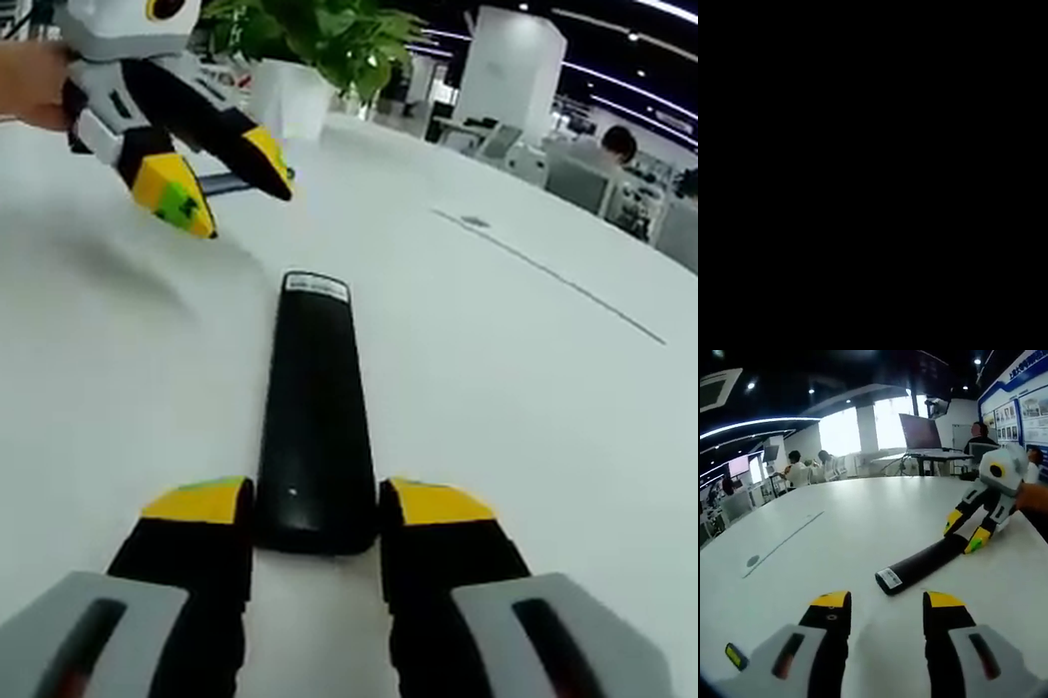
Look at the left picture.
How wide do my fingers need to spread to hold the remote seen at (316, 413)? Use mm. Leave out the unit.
36
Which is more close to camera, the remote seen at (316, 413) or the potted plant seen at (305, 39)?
remote
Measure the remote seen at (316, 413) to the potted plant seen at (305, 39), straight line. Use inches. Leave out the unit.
22.7
